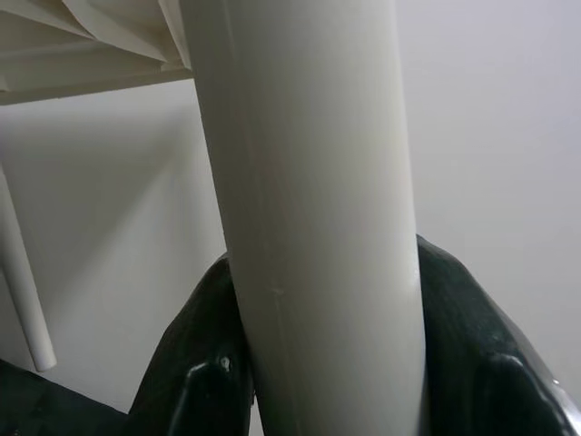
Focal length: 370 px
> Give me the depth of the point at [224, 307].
From the viewpoint of this photo, the point at [224, 307] is 67 mm away.
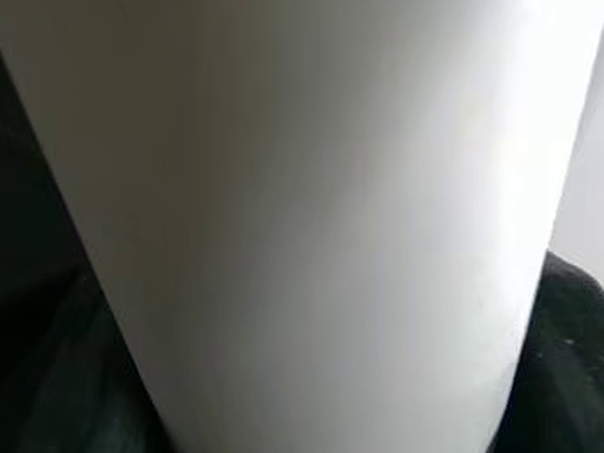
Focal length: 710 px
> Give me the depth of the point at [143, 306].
From the viewpoint of this photo, the point at [143, 306] is 58 mm away.
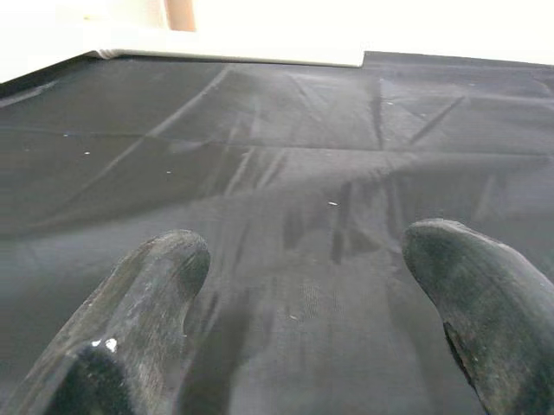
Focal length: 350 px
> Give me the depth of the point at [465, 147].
From the viewpoint of this photo, the point at [465, 147] is 281 mm away.
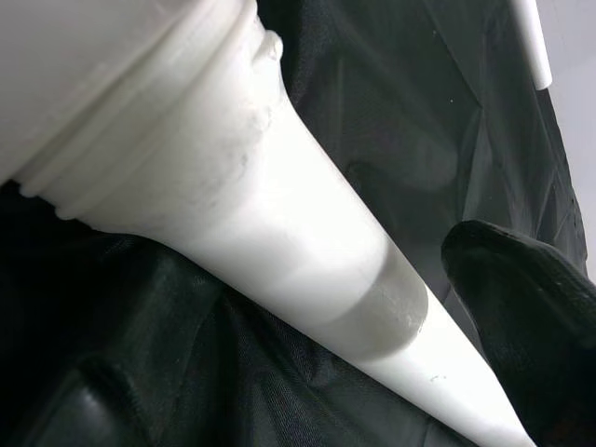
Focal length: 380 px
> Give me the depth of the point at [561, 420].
From the viewpoint of this photo, the point at [561, 420] is 62 mm away.
